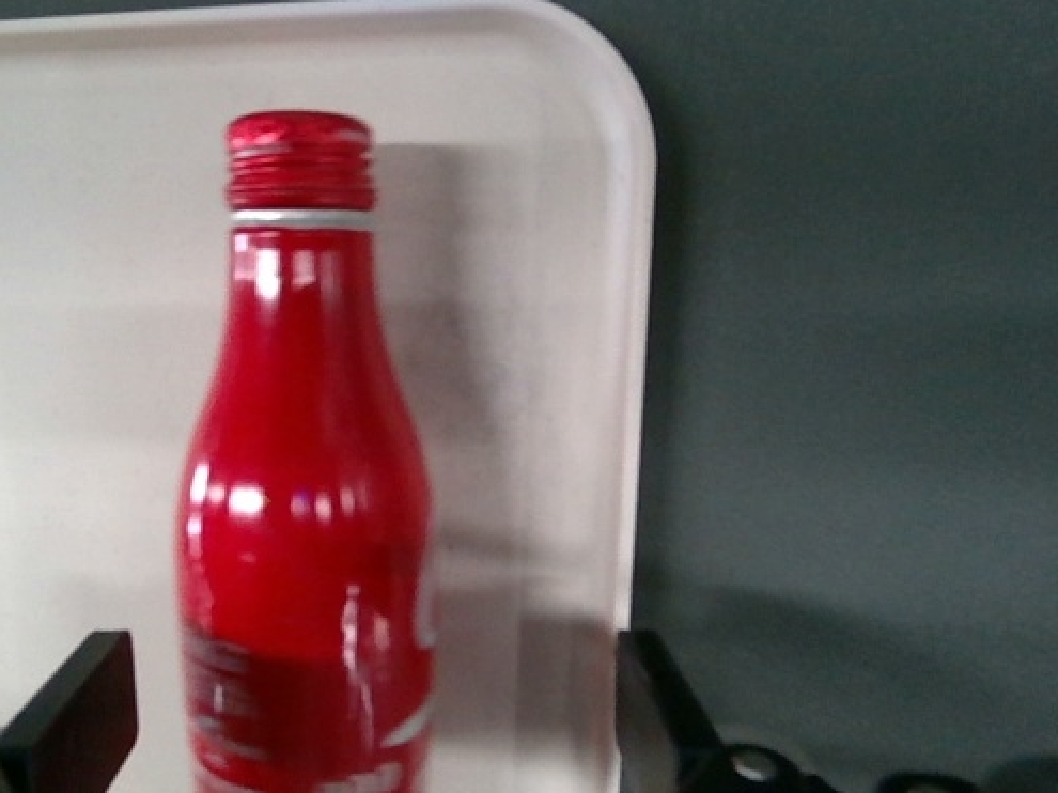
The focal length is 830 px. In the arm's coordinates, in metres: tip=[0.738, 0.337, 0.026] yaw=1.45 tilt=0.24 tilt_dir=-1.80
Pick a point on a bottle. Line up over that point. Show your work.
Bottle: at (302, 524)
Going straight down, the gripper lands at: (368, 643)
Error right in the picture ≈ -0.011 m
Error up in the picture ≈ 0.024 m
Picture right, in the arm's axes = (cos(yaw), sin(yaw)) = (cos(1.45), sin(1.45)) = (0.121, 0.993)
Picture up, in the arm's axes = (-sin(yaw), cos(yaw)) = (-0.993, 0.121)
Move = error right · picture right + error up · picture up = -0.011 · (0.121, 0.993) + 0.024 · (-0.993, 0.121) = (-0.025, -0.008) m
Goal = tip + move = (0.738, 0.337) + (-0.025, -0.008) = (0.713, 0.329) m
Length of the move = √((-0.025)² + (-0.008)²) = 0.026 m
Lined up before the move (within 0.02 m)? 0.026 ≥ 0.02, so no
